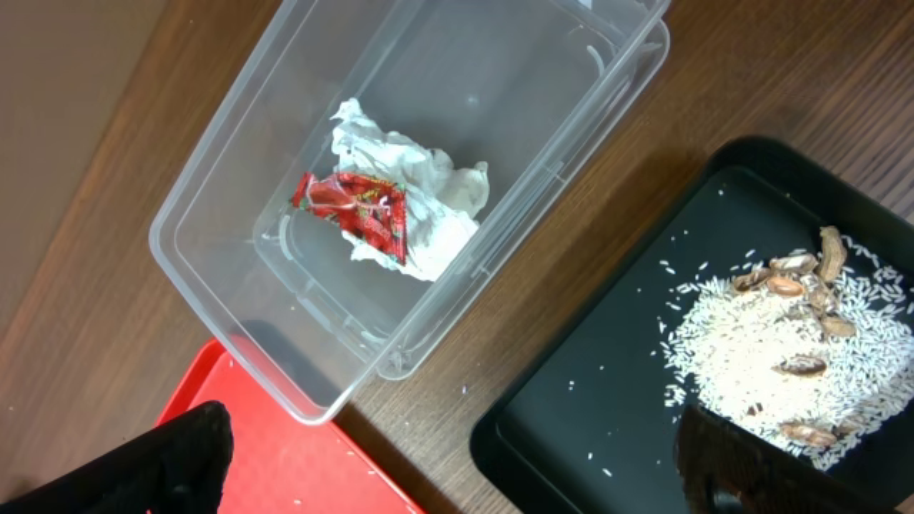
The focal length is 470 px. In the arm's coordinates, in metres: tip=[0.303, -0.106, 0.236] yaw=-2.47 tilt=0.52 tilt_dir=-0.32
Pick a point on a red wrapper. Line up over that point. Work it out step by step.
Red wrapper: pixel (357, 200)
Spot straight below the gripper: (557, 305)
Offset right in the image: about -0.139 m
Offset up in the image: about 0.075 m
Image right, in the arm's axes = (cos(yaw), sin(yaw)) = (cos(-2.47), sin(-2.47)) = (-0.783, -0.622)
Image up, in the arm's axes = (-sin(yaw), cos(yaw)) = (0.622, -0.783)
Move = offset right * image right + offset up * image up = -0.139 * (-0.783, -0.622) + 0.075 * (0.622, -0.783) = (0.155, 0.028) m
Target = tip + move = (0.303, -0.106) + (0.155, 0.028) = (0.458, -0.078) m
Distance to move = sqrt(0.155^2 + 0.028^2) = 0.158 m
Already lined up (within 0.02 m)? 0.158 >= 0.02, so no
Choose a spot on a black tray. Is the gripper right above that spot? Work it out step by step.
Black tray: pixel (763, 199)
Spot straight below the gripper: (557, 305)
Offset right in the image: about 0.126 m
Offset up in the image: about 0.071 m
Image right, in the arm's axes = (cos(yaw), sin(yaw)) = (cos(-2.47), sin(-2.47)) = (-0.783, -0.622)
Image up, in the arm's axes = (-sin(yaw), cos(yaw)) = (0.622, -0.783)
Move = offset right * image right + offset up * image up = 0.126 * (-0.783, -0.622) + 0.071 * (0.622, -0.783) = (-0.054, -0.134) m
Target = tip + move = (0.303, -0.106) + (-0.054, -0.134) = (0.249, -0.240) m
Distance to move = sqrt((-0.054)^2 + (-0.134)^2) = 0.144 m
Lined up (within 0.02 m)? 0.144 >= 0.02, so no
